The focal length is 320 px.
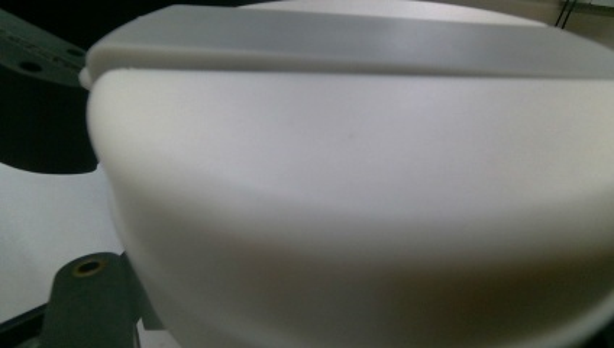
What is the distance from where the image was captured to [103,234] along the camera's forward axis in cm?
16.7

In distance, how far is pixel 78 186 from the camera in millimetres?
196

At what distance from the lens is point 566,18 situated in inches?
40.12

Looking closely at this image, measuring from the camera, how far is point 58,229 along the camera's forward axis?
169mm

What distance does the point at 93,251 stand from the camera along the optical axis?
0.16m

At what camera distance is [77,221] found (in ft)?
0.57

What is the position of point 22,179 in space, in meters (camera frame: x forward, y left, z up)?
(0.200, 0.181, -0.003)

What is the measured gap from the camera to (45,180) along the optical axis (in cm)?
19.9

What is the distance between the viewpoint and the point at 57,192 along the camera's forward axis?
0.628ft

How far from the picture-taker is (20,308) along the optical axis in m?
0.14
